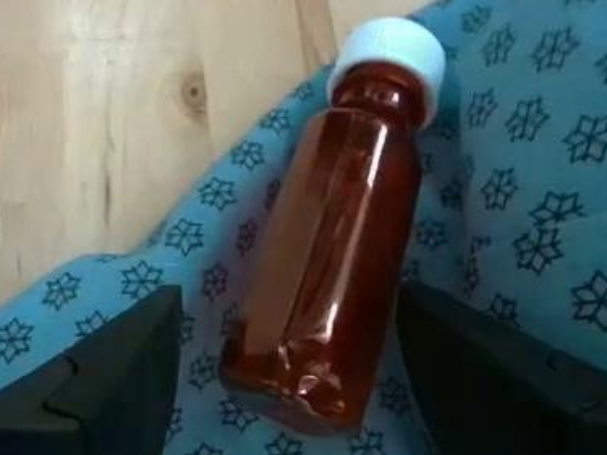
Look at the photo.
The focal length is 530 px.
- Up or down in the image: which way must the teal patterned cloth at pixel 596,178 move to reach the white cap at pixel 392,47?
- up
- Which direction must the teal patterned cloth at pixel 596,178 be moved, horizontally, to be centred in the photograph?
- left
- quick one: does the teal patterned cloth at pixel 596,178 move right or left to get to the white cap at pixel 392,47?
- left
